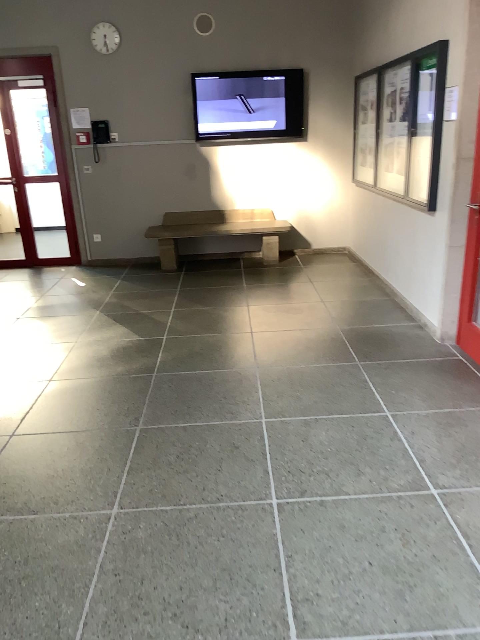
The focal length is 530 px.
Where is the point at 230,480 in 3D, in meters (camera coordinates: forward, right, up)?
(2.44, -0.05, -0.74)

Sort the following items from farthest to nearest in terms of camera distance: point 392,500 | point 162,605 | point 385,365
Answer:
point 385,365 → point 392,500 → point 162,605

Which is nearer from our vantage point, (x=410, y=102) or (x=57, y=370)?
(x=57, y=370)

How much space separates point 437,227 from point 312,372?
1399 mm

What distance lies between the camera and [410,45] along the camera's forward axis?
164 inches

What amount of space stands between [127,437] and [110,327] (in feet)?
5.85

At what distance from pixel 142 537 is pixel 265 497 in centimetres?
54

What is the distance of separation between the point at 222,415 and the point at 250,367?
0.65 meters

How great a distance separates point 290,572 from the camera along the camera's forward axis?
1.91 metres

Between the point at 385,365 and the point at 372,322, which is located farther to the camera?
the point at 372,322

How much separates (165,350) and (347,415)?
1.56 metres

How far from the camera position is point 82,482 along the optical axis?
247cm

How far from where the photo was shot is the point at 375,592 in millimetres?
1812

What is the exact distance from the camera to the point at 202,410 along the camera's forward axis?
3.06 m

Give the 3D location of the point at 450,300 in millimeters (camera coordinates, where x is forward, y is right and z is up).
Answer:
(3635, 1427, 124)

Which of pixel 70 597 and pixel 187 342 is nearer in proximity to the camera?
pixel 70 597

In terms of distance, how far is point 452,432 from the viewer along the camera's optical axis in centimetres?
272

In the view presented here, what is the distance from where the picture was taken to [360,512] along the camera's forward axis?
7.19ft

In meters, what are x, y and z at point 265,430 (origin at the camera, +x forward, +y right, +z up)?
(2.83, 0.13, -0.60)

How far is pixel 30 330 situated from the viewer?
4.48 metres

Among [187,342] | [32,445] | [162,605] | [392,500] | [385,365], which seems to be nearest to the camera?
[162,605]

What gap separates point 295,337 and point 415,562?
2263 mm

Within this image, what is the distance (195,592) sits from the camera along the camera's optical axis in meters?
1.85
